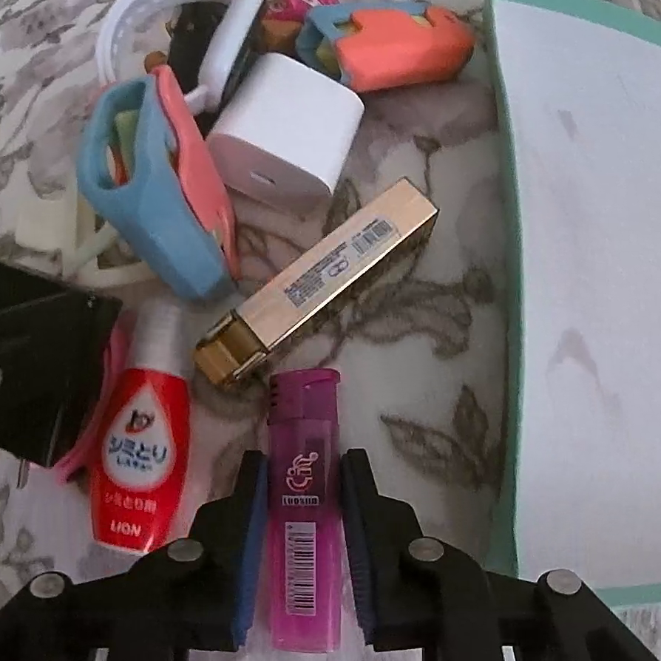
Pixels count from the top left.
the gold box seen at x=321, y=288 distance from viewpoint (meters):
0.122
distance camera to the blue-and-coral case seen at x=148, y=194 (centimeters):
8.8
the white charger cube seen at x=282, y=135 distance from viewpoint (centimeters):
12.5
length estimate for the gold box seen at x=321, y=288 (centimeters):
8.2
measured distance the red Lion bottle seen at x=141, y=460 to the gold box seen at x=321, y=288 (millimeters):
68
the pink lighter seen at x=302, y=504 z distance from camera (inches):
4.2
